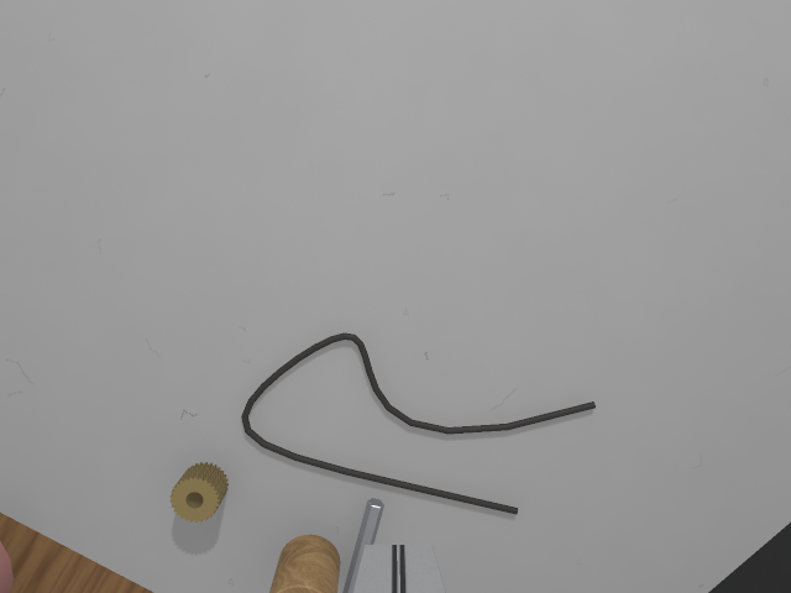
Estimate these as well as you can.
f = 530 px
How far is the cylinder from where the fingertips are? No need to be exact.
The cylinder is 155 mm away.

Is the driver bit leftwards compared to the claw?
yes

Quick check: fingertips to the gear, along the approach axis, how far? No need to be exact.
Around 131 mm to go.

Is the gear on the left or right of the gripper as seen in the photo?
left

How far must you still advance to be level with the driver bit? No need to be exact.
I'd say 144 mm.

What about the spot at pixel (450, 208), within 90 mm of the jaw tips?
no

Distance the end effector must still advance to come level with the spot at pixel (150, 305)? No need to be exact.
Roughly 147 mm ahead of the tips.

